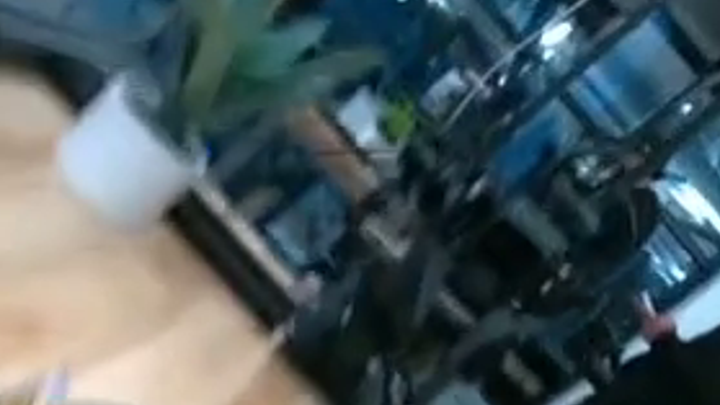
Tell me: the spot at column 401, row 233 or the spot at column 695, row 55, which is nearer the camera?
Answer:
The spot at column 401, row 233
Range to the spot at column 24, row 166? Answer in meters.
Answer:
Around 0.619 m
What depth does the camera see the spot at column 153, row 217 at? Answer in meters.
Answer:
Around 0.694 m
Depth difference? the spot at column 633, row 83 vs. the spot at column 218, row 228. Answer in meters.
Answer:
Around 3.412 m
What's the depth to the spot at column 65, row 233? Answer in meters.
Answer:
Around 0.590 m
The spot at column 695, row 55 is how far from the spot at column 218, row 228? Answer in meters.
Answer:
Around 3.900 m
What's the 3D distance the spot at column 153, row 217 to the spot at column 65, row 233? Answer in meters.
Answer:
Around 0.110 m
